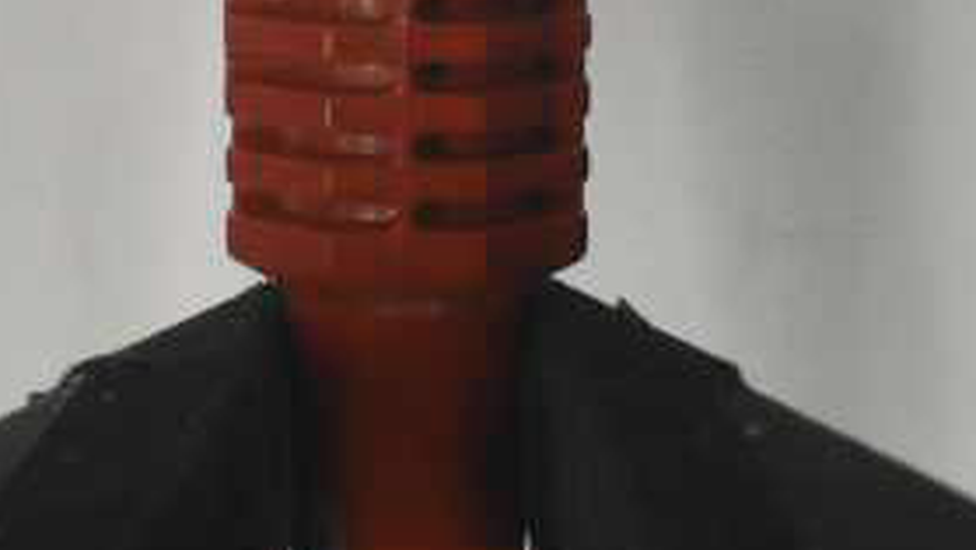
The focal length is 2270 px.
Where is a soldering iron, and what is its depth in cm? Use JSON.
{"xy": [404, 425], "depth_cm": 15.0}
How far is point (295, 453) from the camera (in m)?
0.154
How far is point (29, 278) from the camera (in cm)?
21.6
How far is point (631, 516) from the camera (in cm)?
10.1
